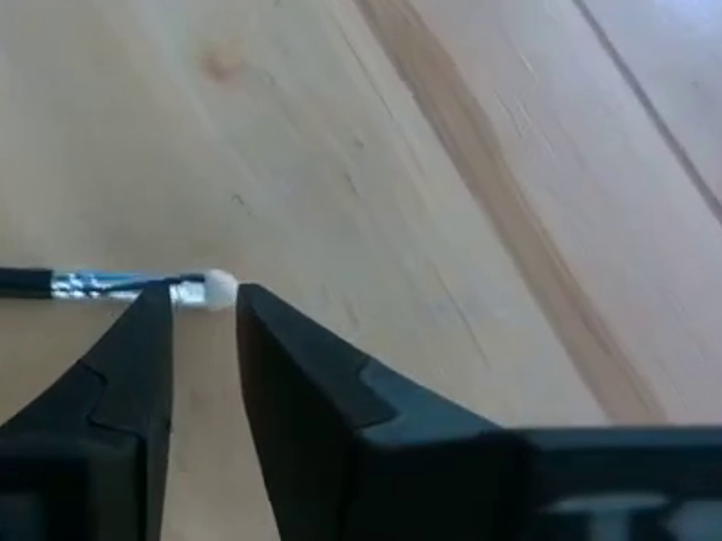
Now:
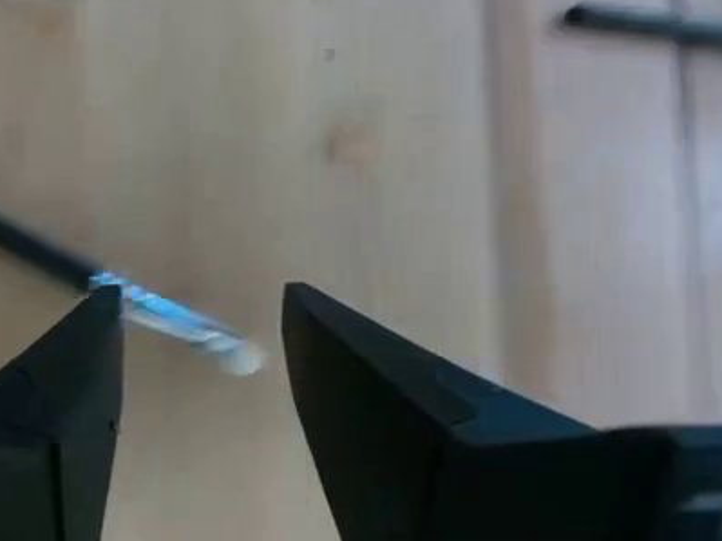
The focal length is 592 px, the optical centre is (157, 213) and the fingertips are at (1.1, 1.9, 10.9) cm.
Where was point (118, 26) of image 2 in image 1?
out of view
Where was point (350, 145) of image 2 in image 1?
[228, 55]
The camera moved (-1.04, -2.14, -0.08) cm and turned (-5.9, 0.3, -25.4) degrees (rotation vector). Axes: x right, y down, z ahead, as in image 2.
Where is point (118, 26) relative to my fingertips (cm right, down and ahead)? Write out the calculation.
Match in image 1: out of view, so can't triangulate
Estimated depth ≈ 12.0 cm
Right of the camera = (x - centre x) × depth / focal length = (118 - 157) × 12.0 / 592 = -0.8 cm
Down from the camera = (y - centre y) × depth / focal length = (26 - 213) × 12.0 / 592 = -3.8 cm
Offset = (right, down, depth) - fingertips = (-0.8, -3.8, 12.0) - (1.1, 1.9, 10.9) = (-1.9, -5.7, 1.1) cm
Between the fingers? no
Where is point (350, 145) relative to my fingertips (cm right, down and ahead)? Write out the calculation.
Match in image 1: (228, 55)
Lens distortion: small
Corrected for the turn = (228, 55) rotated by (5.9, -0.3, 25.4) degrees = (303, 37)
Disparity in y = 37 - 145 = -108 px
Pixels from centre = 37 - 213 = -176 px
Depth = (focal length × move down - pixels from centre × move ahead) / disparity = (592 × (-2.14) - (-176) × (-0.08)) / (-108) = (-1266.88 - 14.08) / (-108) = -1280.96 / (-108) = 11.9 cm
Right of the camera = (x - centre x) × depth / focal length = (350 - 157) × 11.9 / 592 = 3.9 cm
Down from the camera = (y - centre y) × depth / focal length = (145 - 213) × 11.9 / 592 = -1.4 cm
Offset = (right, down, depth) - fingertips = (3.9, -1.4, 11.9) - (1.1, 1.9, 10.9) = (2.8, -3.3, 1.0) cm
Between the fingers? no
